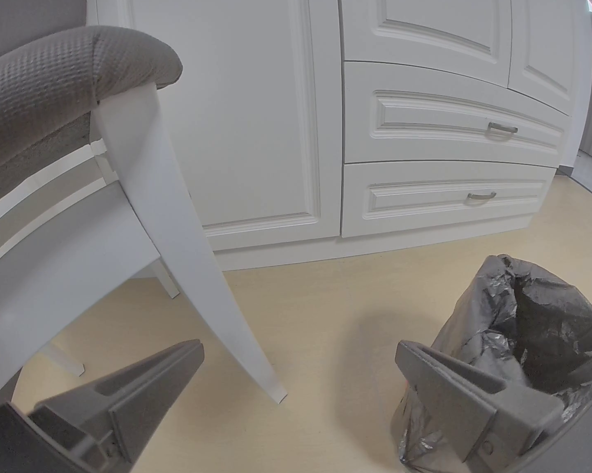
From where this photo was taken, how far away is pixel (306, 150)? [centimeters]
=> Approximately 37.3 cm
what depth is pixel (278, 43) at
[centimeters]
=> Approximately 25.8 cm
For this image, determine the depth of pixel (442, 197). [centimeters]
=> Approximately 45.2 cm
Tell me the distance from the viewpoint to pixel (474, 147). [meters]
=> Approximately 0.372 m
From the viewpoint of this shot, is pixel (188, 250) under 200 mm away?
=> Yes
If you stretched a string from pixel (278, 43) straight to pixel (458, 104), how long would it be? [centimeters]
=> Approximately 35.7 cm
